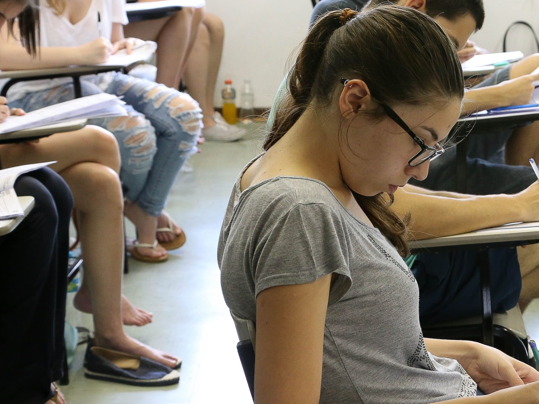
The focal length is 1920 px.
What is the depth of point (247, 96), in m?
8.570
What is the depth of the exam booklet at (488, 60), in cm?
455.6
